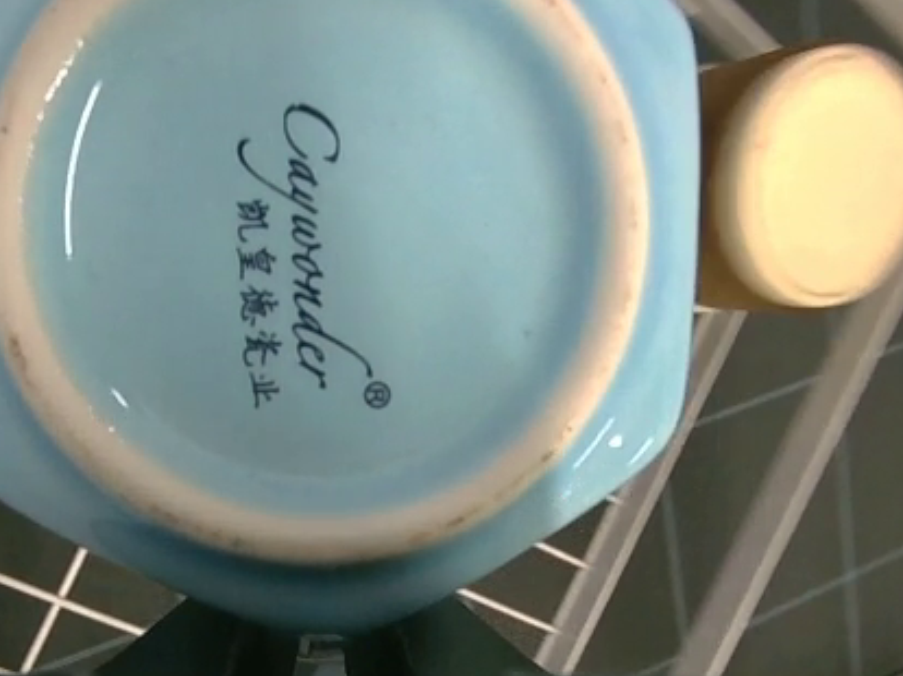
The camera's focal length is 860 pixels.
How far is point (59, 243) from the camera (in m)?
0.067
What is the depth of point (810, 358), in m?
0.392
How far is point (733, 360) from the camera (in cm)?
37.7
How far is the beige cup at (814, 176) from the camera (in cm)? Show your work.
Physical size ~ 6.3 cm
Edge pixels: (814, 46), (814, 308)
Size in the image = 308 - 46 = 262 px
Depth = focal length * physical size / size in the image = 860 * 6.3 / 262 = 20.7 cm
